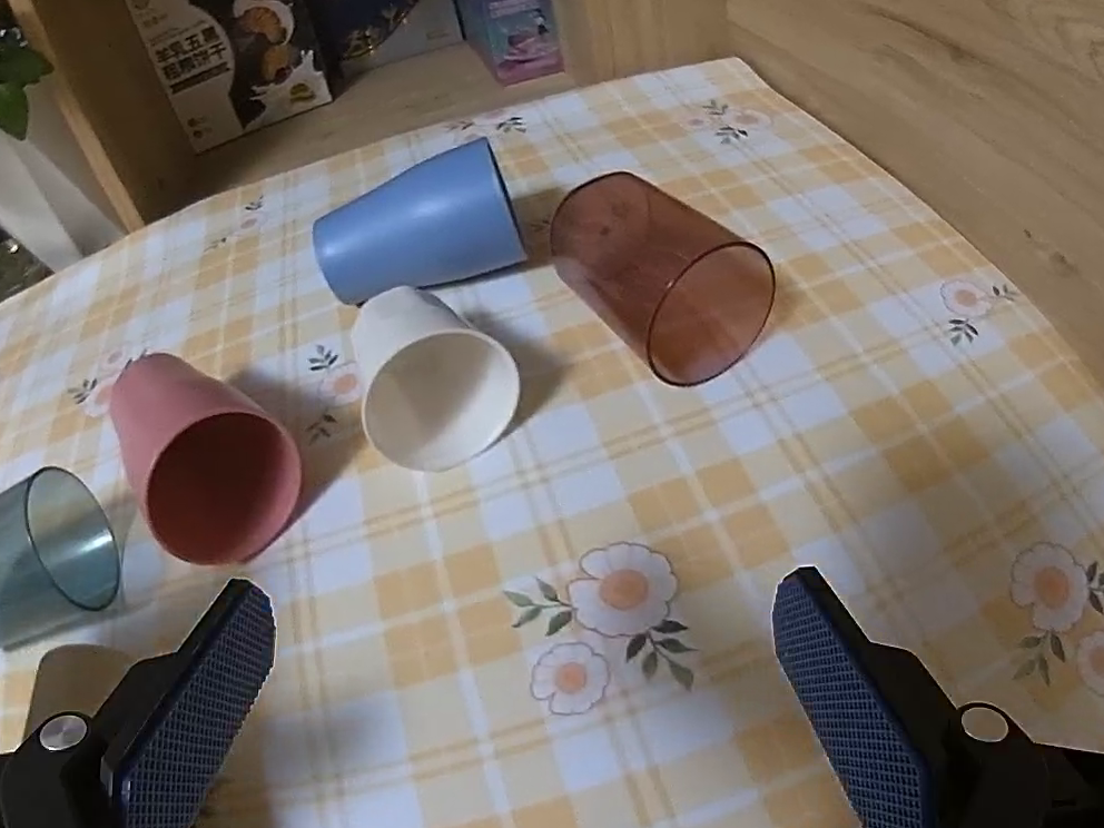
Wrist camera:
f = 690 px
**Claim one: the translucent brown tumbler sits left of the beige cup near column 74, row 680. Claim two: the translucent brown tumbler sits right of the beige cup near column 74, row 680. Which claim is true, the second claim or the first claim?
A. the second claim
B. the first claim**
A

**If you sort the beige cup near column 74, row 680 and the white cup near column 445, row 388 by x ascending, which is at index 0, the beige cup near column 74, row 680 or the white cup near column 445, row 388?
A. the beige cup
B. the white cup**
A

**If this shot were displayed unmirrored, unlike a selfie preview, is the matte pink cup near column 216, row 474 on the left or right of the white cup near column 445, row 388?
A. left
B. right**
A

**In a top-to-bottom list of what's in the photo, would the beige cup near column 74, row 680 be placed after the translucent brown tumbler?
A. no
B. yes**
B

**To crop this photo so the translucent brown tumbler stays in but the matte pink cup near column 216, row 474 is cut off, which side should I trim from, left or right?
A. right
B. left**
B

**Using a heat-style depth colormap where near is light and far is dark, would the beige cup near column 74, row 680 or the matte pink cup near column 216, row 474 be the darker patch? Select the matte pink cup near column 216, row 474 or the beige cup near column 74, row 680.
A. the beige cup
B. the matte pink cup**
B

